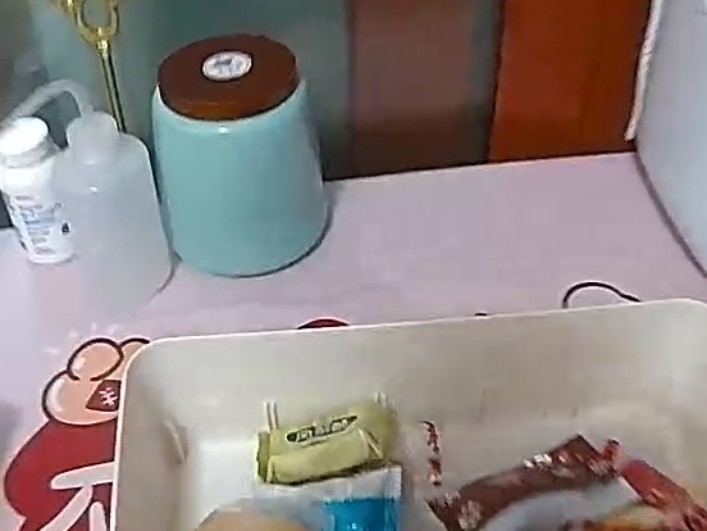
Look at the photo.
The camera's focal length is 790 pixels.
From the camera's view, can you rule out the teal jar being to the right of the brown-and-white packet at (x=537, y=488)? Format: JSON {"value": "yes"}
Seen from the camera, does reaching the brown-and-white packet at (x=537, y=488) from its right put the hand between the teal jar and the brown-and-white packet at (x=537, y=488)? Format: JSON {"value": "no"}
